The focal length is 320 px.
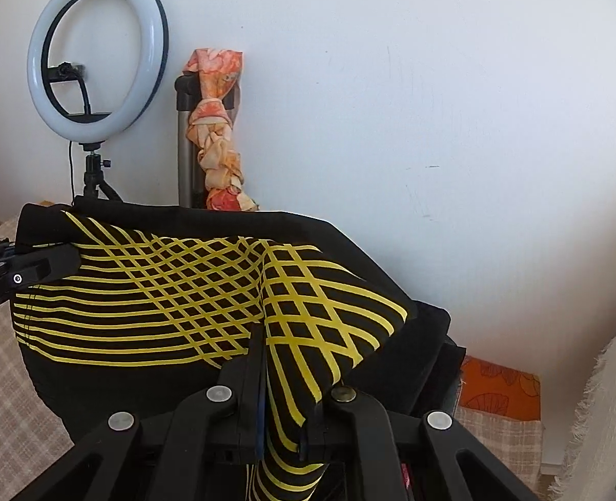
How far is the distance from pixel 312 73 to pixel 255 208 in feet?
0.516

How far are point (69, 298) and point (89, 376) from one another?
0.154ft

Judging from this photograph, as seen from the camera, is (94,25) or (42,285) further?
(94,25)

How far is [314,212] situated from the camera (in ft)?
1.203

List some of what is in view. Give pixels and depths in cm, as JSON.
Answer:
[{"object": "pants", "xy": [178, 299], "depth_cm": 15.1}, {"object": "orange cloth", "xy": [219, 125], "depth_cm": 28.0}]

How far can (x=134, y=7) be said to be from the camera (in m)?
0.245

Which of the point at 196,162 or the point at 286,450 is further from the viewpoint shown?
the point at 196,162

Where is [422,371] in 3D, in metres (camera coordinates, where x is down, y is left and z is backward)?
(0.100, -0.097, -0.238)

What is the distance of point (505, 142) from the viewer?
9.42 inches

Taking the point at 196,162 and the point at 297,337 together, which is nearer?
the point at 297,337

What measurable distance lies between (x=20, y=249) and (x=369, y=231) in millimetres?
329

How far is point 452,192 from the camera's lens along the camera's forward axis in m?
0.289

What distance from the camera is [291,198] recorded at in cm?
36.8

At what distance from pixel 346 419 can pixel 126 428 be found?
2.22 inches

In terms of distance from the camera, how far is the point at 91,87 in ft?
1.191

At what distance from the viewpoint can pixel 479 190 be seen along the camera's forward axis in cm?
27.7

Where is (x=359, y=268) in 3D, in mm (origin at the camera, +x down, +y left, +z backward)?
(7, -19, -117)

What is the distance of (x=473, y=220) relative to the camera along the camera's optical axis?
297 mm
